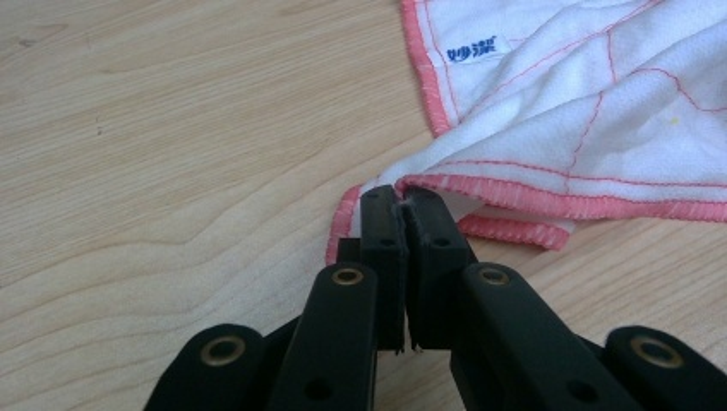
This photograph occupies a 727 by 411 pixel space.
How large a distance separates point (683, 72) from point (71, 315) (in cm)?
21.4

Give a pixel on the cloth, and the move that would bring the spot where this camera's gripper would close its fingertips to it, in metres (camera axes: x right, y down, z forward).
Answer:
(585, 112), offset (0.054, -0.034, -0.008)

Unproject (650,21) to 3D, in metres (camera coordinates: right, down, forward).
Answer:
(0.109, -0.070, 0.140)

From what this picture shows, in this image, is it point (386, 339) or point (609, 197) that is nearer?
point (386, 339)

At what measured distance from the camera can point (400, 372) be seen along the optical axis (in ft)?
0.348

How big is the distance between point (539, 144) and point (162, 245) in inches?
5.02

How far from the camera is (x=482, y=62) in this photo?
0.160 metres

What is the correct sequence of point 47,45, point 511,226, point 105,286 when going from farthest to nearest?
1. point 47,45
2. point 105,286
3. point 511,226

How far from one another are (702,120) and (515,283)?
10.3 cm

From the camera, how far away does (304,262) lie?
12.4cm

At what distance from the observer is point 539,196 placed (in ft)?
0.326

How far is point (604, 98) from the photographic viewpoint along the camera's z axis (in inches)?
4.27

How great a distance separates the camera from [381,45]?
0.173 metres

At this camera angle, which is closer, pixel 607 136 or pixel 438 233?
pixel 438 233

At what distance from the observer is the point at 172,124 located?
160mm

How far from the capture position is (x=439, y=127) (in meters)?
0.146

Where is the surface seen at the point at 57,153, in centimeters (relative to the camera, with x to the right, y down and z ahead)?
(-13.0, -2.2, 15.7)

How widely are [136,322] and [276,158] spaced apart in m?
0.074
